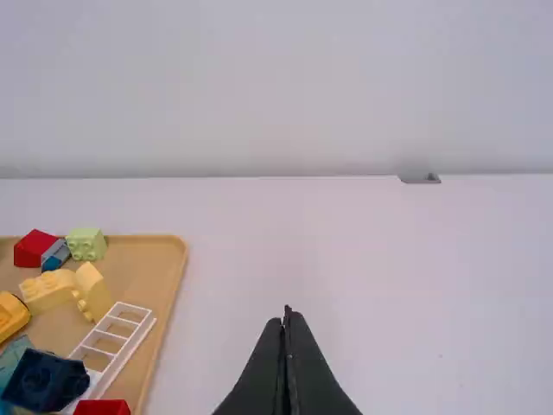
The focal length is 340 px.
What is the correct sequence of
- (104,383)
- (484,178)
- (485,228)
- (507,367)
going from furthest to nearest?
1. (484,178)
2. (485,228)
3. (507,367)
4. (104,383)

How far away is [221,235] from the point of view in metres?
0.430

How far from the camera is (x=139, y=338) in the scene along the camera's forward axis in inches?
11.52

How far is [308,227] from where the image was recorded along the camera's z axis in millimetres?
446

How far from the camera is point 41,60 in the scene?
48.4cm

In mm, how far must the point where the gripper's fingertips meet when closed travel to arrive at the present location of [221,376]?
212

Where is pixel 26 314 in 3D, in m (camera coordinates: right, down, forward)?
(-0.231, 0.093, 0.300)

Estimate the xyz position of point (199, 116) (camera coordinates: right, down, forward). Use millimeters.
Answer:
(-135, -151, 538)

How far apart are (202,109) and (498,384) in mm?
501

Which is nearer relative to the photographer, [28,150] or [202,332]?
[202,332]

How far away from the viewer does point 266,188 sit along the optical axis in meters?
0.533

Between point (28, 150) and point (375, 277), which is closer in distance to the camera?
point (375, 277)

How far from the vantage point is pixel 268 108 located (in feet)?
1.762

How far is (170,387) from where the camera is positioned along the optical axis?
10.43 inches

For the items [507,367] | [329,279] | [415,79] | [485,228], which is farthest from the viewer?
[415,79]

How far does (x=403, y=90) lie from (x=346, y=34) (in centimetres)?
12.7

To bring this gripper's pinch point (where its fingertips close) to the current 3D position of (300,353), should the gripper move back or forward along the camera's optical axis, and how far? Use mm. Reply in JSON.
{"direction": "back", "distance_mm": 25}

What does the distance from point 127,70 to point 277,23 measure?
23.1 cm

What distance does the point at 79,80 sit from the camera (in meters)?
0.500

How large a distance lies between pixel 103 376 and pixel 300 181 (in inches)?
15.08

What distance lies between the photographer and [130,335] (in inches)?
11.66

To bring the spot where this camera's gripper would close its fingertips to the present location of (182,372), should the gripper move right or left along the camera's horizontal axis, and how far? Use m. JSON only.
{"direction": "left", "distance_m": 0.084}

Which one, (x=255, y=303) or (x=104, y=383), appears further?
(x=255, y=303)

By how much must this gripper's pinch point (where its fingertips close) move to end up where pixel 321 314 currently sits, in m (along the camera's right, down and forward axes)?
(0.036, 0.066, 0.233)

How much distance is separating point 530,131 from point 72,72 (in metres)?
0.749

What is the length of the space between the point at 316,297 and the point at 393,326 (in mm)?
78

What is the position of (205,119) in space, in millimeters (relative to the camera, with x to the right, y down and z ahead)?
(-126, -146, 541)
